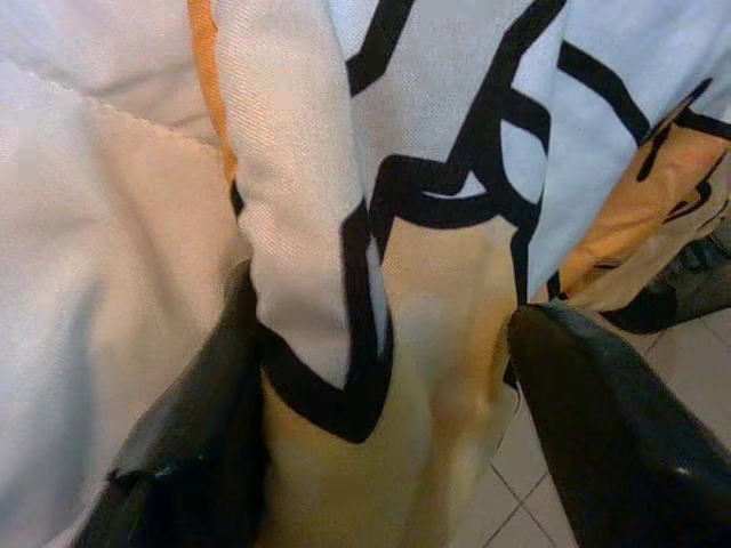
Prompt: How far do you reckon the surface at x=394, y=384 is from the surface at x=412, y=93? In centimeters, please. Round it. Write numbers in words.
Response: Five centimetres

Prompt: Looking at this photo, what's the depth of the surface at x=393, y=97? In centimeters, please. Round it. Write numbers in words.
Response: Eight centimetres

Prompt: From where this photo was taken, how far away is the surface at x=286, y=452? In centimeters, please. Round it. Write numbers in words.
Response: Seven centimetres

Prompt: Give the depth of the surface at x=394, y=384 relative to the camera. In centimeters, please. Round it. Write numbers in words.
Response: Eight centimetres

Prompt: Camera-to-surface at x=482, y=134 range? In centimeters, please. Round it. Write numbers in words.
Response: Nine centimetres

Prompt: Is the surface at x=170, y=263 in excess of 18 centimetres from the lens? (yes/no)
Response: No

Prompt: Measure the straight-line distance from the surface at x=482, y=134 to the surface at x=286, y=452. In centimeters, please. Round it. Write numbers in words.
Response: Seven centimetres

